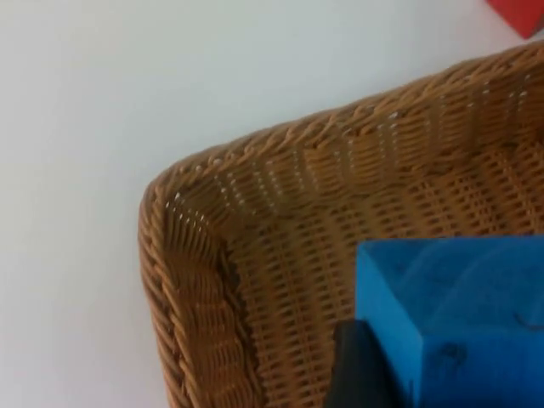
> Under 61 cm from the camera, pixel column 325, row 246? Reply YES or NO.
YES.
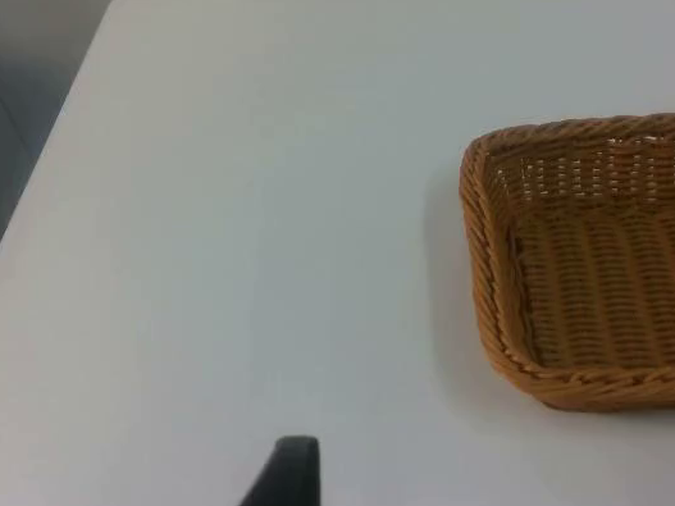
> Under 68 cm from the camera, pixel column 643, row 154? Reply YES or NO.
YES.
